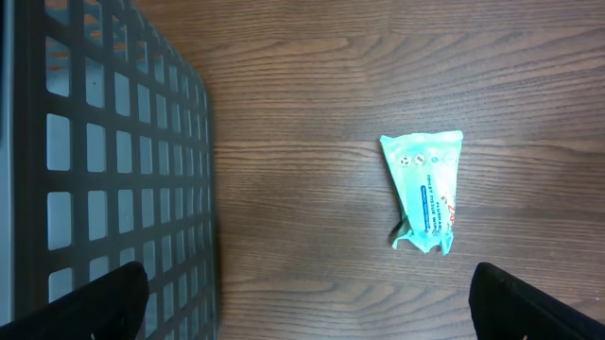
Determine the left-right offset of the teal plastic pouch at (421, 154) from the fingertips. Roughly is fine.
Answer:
Right: 13 cm.
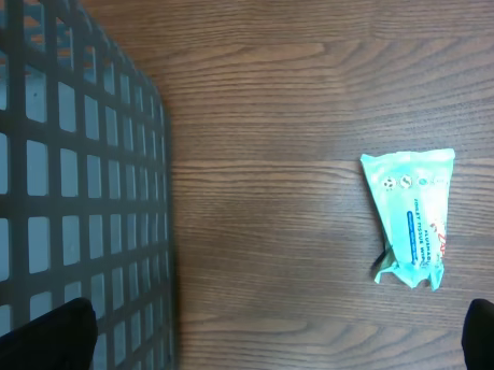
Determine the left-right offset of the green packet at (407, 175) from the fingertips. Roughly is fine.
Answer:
Right: 12 cm.
